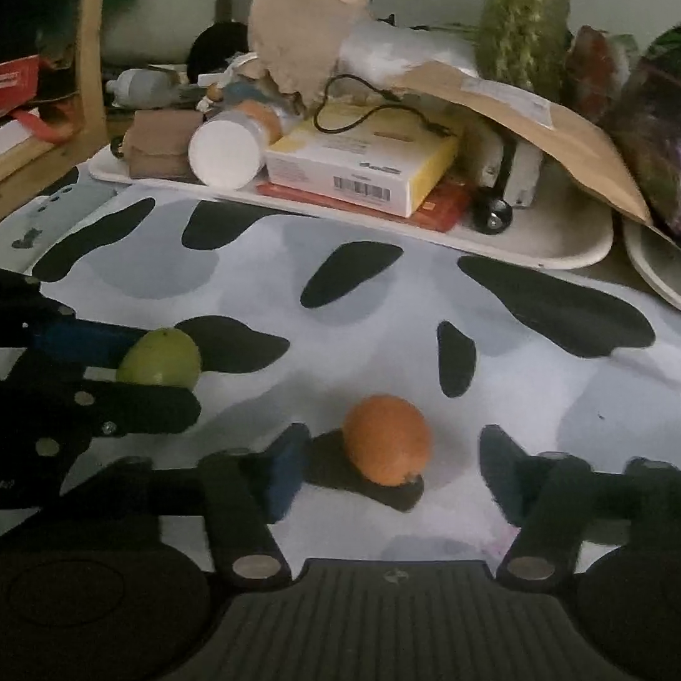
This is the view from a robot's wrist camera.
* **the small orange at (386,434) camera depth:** 0.155 meters.
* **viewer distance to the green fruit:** 0.159 meters.
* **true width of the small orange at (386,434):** 0.029 meters.
